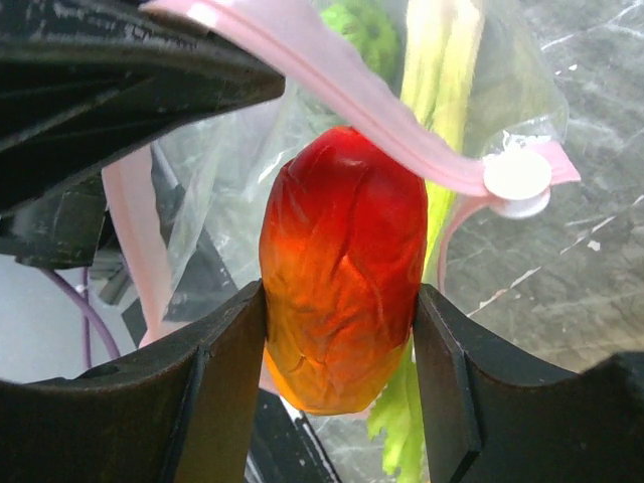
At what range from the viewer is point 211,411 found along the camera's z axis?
92mm

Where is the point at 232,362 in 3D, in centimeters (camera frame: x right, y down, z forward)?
(-2.1, 2.9, 10.7)

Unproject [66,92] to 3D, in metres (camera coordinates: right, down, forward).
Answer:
(-0.050, -0.030, 0.090)

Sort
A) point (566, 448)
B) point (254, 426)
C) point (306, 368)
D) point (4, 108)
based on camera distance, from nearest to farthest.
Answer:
point (566, 448)
point (4, 108)
point (306, 368)
point (254, 426)

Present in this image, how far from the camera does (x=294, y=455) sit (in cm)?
36.0

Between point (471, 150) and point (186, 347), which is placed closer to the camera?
point (186, 347)

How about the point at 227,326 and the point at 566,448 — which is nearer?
the point at 566,448

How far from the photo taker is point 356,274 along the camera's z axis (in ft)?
0.38

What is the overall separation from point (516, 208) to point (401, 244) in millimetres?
33

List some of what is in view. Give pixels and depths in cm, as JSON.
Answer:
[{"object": "red pepper", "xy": [343, 268], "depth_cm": 11.6}]

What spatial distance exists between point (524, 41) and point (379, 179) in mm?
274

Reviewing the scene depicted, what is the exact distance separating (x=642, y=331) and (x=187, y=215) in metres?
0.38

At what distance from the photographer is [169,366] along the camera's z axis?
7.9 centimetres

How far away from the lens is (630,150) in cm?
27.3

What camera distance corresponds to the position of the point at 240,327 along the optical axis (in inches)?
4.45

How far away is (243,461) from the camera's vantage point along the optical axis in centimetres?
11.6

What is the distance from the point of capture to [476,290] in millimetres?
309

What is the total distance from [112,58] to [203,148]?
1.198 feet
